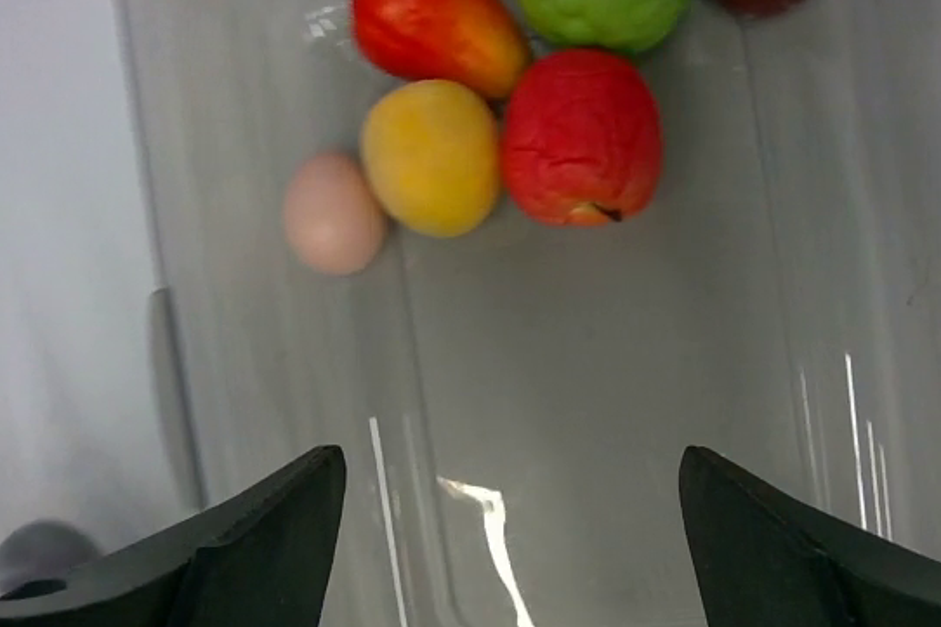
[request] Which direction on screen, down or up, brings the red-orange fruit at (433, 18) to the red apple at (580, 134)?
[reply] down
[request] In this photo, which way must the yellow fruit at (429, 157) travel vertically to reach the red-orange fruit at (433, 18): up or down?
[reply] up
[request] Can you tell me if the yellow fruit at (429, 157) is too wide for a gripper that opens to 20 millimeters? (yes/no)
[reply] yes
[request] Imagine someone sliding the red apple at (580, 134) over to the yellow fruit at (429, 157). Right or left, in the image?
[reply] left
[request] In the wrist camera image, does the red-orange fruit at (433, 18) need to be moved right or left to be at the red apple at (580, 134)?
[reply] right
